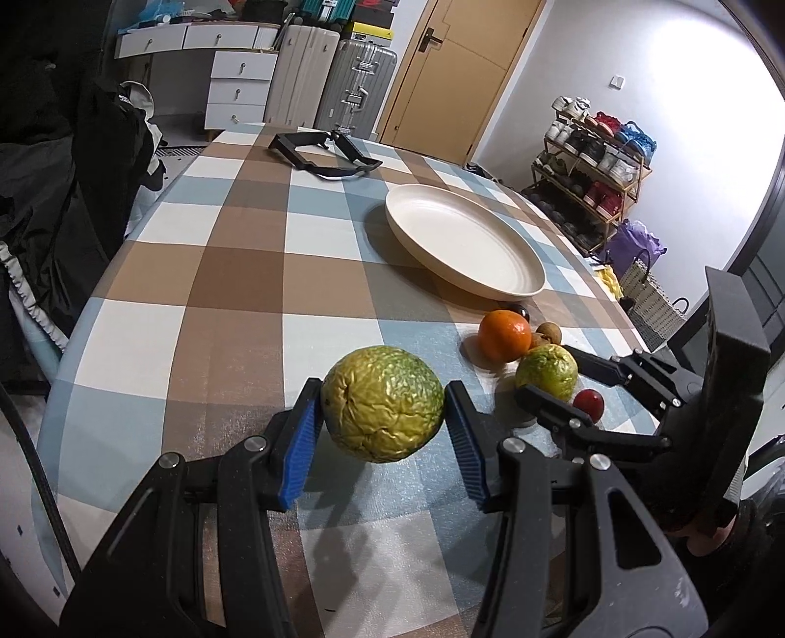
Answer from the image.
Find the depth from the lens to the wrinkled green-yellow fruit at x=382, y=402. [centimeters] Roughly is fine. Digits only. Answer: 10
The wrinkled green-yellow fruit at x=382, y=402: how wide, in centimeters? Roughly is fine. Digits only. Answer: 4
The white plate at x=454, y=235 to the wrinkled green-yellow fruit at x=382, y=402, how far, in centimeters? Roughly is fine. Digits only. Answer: 28
